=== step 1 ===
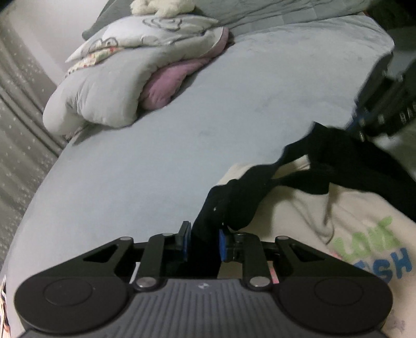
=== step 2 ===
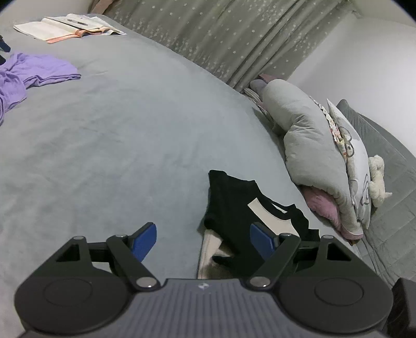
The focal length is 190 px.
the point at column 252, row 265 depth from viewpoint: 25.6 centimetres.
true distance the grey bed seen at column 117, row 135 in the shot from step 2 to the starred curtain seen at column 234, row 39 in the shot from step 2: 213.8 centimetres.
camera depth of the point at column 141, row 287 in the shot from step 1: 5.5 centimetres.
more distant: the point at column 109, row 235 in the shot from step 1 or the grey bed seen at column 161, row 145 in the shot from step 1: The grey bed seen at column 161, row 145 in the shot from step 1.
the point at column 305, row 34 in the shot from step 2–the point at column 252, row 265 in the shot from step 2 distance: 263.5 centimetres.
